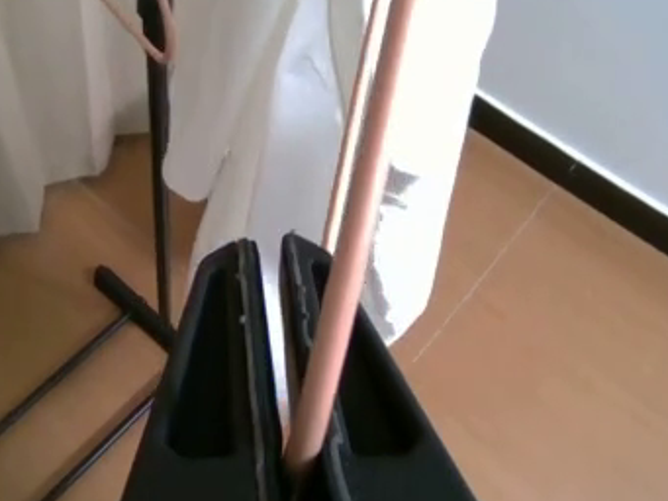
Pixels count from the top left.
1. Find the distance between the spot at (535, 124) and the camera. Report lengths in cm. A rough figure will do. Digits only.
169
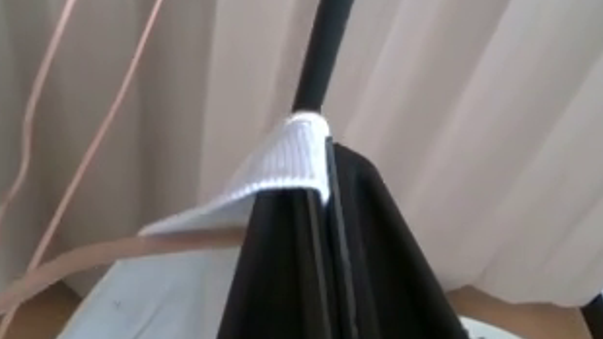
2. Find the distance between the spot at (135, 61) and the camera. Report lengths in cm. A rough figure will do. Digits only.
85
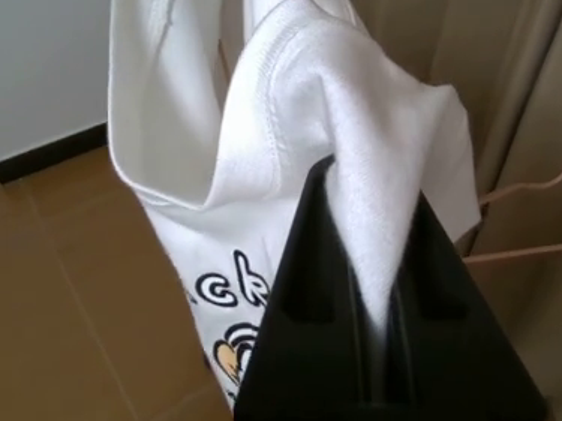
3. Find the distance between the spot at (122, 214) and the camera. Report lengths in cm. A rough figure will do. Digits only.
158
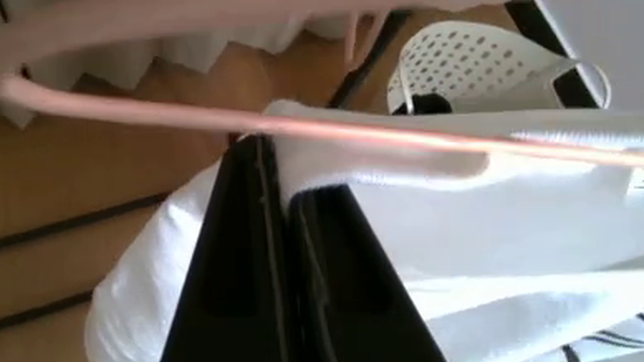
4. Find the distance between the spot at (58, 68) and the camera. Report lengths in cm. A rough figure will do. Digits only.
107
